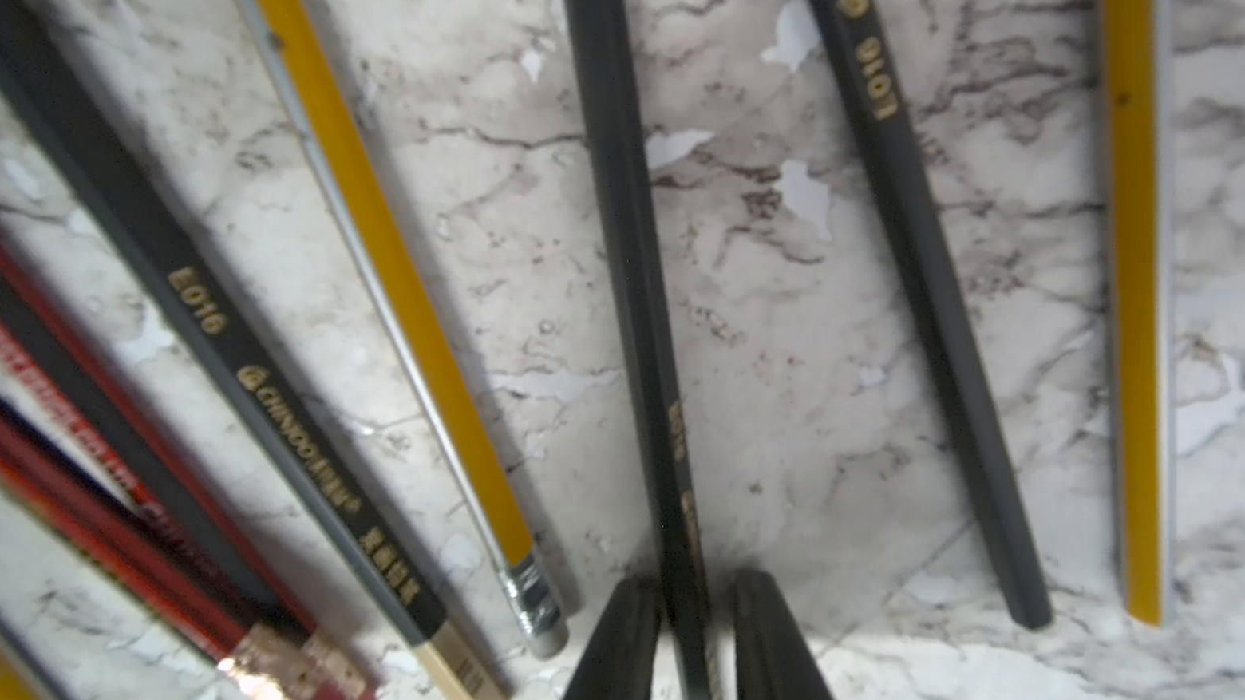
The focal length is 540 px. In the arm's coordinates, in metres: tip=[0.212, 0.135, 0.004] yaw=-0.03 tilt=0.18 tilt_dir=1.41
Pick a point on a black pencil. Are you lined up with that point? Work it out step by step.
Black pencil: at (629, 202)
Spot straight below the gripper: (682, 611)
Error right in the image ≈ -0.008 m
Error up in the image ≈ 0.068 m
Image right, in the arm's axes = (cos(yaw), sin(yaw)) = (cos(-0.03), sin(-0.03)) = (1.000, -0.030)
Image up, in the arm's axes = (-sin(yaw), cos(yaw)) = (0.030, 1.000)
Move = error right * image right + error up * image up = -0.008 * (1.000, -0.030) + 0.068 * (0.030, 1.000) = (-0.006, 0.068) m
New position = tip + move = (0.212, 0.135) + (-0.006, 0.068) = (0.206, 0.203) m
Distance to move = sqrt((-0.006)^2 + 0.068^2) = 0.068 m
Lined up (within 0.02 m)? 0.068 >= 0.02, so no
